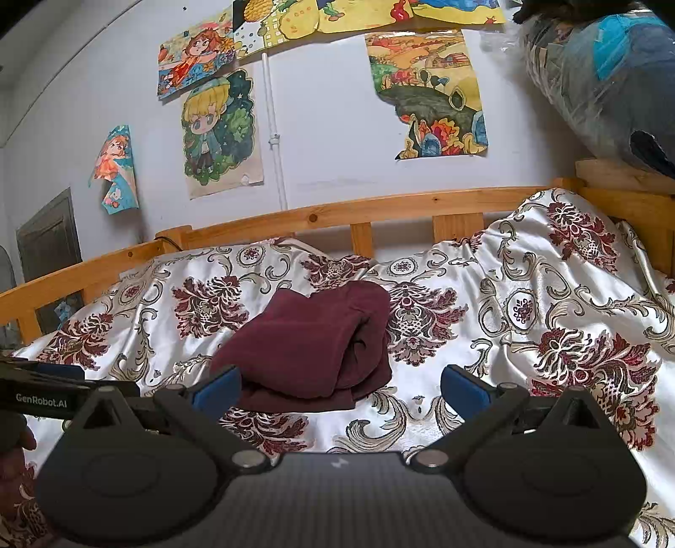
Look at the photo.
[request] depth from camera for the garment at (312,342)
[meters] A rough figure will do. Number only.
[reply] 0.35
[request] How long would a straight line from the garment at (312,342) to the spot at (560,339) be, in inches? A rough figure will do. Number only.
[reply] 12
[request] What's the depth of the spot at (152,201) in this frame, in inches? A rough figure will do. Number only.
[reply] 34
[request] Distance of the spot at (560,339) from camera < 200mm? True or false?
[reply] False
